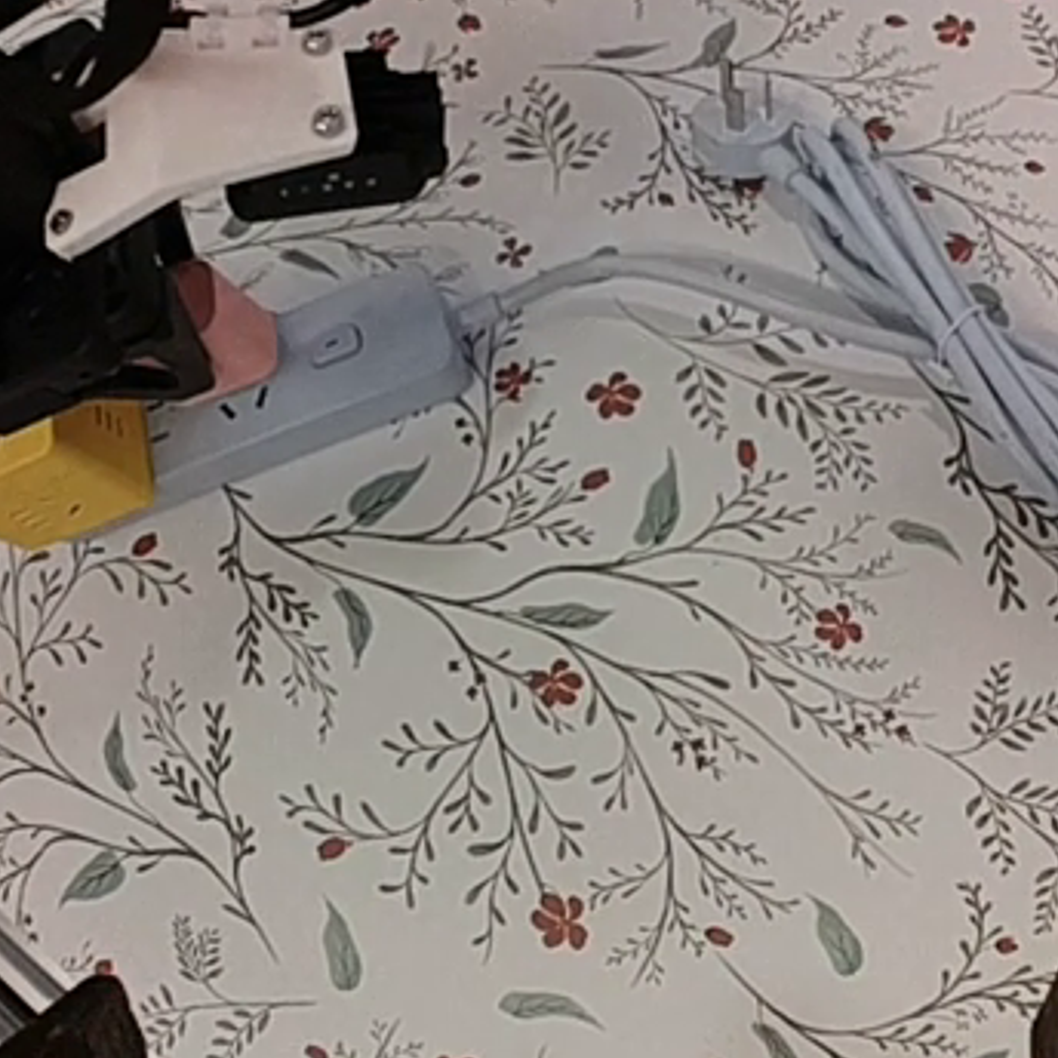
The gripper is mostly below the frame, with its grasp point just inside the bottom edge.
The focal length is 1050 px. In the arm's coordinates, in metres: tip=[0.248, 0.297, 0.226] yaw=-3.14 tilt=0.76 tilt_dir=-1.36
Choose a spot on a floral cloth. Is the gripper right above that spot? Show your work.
Floral cloth: pixel (595, 791)
Going straight down, the gripper lands at: (727, 891)
Offset right in the image ≈ -0.039 m
Offset up in the image ≈ 0.032 m
Image right, in the arm's axes = (cos(yaw), sin(yaw)) = (cos(-3.14), sin(-3.14)) = (-1.000, -0.002)
Image up, in the arm's axes = (-sin(yaw), cos(yaw)) = (0.002, -1.000)
Move = offset right * image right + offset up * image up = -0.039 * (-1.000, -0.002) + 0.032 * (0.002, -1.000) = (0.039, -0.032) m
New position = tip + move = (0.248, 0.297) + (0.039, -0.032) = (0.287, 0.265) m
Length of the move = sqrt(0.039^2 + (-0.032)^2) = 0.050 m
Lined up (within 0.02 m)? 0.050 >= 0.02, so no
